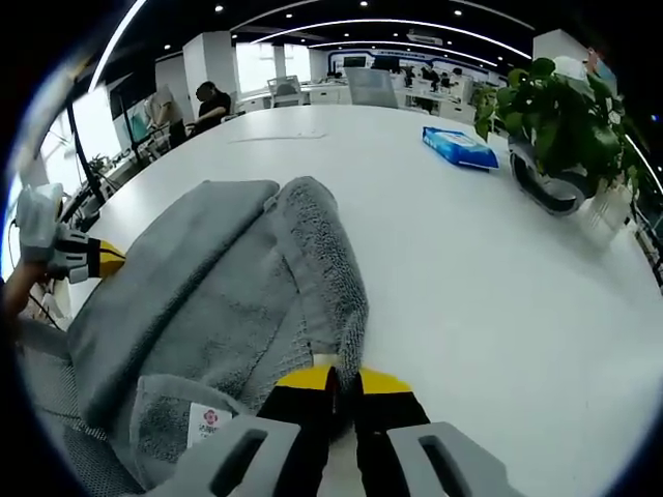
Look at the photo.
(1) The point at 449,169: less than 9 in from camera? Answer yes or no.
Solution: no
(2) The point at 159,261: less than 11 in from camera? Answer yes or no.
Solution: yes
(3) The point at 202,361: less than 3 in from camera? Answer yes or no.
Solution: no
(4) The point at 219,149: less than 7.3 in from camera? Answer yes or no.
Solution: no
(5) The point at 386,159: less than 30 in from camera? Answer yes or no.
Solution: yes
